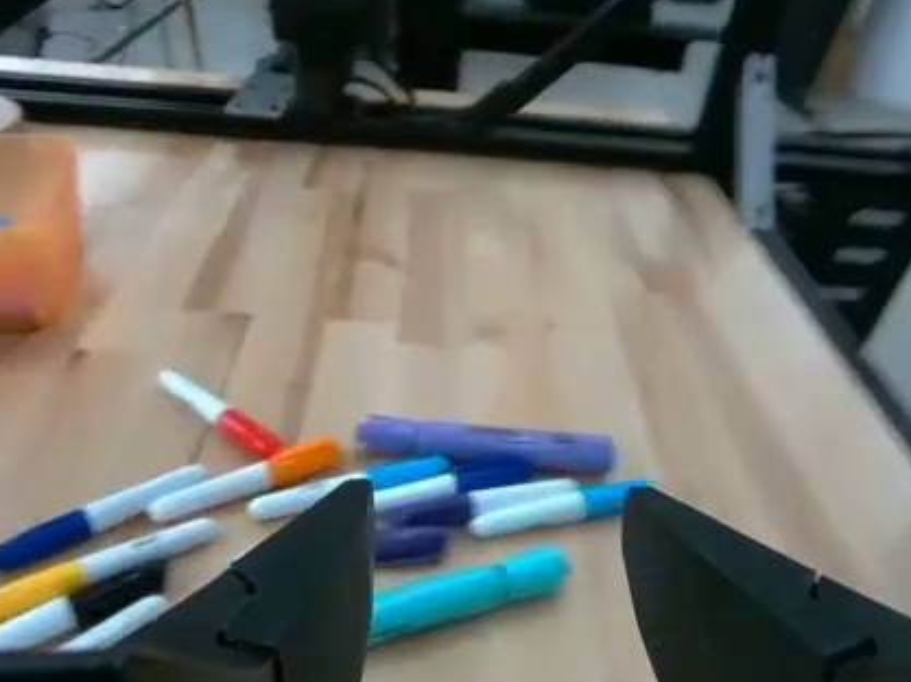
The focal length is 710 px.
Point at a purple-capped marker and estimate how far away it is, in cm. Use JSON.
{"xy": [405, 547], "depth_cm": 28.5}
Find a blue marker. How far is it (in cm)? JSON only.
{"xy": [71, 527], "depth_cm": 27.7}
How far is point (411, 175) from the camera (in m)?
0.59
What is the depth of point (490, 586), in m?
0.27
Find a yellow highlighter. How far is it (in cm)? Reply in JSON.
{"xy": [60, 580], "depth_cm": 25.6}
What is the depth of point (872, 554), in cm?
31.5
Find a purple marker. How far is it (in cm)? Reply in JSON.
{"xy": [580, 453], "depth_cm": 32.9}
